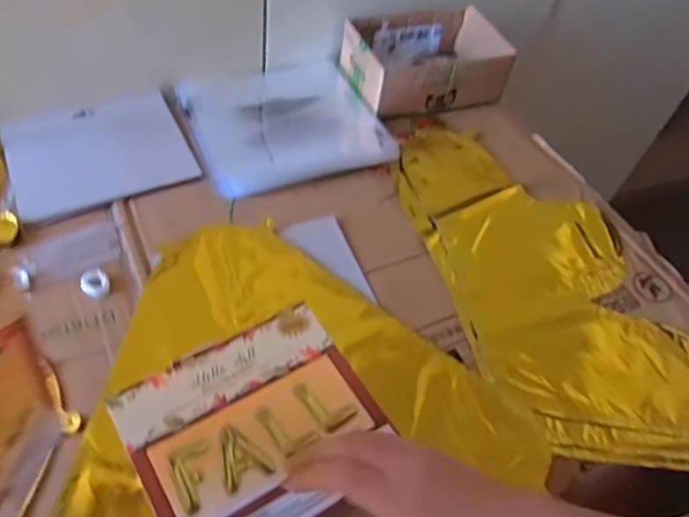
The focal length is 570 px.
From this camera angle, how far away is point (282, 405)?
47.1 cm

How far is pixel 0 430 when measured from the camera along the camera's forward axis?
0.974 ft

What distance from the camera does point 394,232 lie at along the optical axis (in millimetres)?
621

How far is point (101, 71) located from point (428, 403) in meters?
0.532

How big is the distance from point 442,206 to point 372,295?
6.74 inches

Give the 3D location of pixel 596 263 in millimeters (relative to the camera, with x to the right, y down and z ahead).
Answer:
(273, 6, 653)

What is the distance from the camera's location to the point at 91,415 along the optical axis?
0.449 meters

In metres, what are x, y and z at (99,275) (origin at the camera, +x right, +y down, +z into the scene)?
(-0.234, 0.016, 0.521)

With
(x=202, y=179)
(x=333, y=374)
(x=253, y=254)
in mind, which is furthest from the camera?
(x=202, y=179)

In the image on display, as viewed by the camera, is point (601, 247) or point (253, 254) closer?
point (253, 254)

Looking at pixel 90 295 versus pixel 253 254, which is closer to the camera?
pixel 90 295

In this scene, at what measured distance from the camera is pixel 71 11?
0.622 meters

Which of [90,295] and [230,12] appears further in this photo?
[230,12]

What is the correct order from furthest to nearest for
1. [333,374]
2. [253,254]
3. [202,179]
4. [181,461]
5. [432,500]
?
[202,179] → [253,254] → [333,374] → [181,461] → [432,500]

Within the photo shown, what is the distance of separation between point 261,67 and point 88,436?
526mm

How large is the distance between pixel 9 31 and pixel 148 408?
45.8cm

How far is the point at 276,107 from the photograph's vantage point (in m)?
0.699

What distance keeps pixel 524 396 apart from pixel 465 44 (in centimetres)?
52.5

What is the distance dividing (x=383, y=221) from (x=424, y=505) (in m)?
0.362

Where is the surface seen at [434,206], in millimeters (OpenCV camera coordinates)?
(102, -60, 675)

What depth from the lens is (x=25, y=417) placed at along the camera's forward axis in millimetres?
321

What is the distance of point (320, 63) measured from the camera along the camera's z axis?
0.819 meters

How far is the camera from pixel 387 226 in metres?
0.626
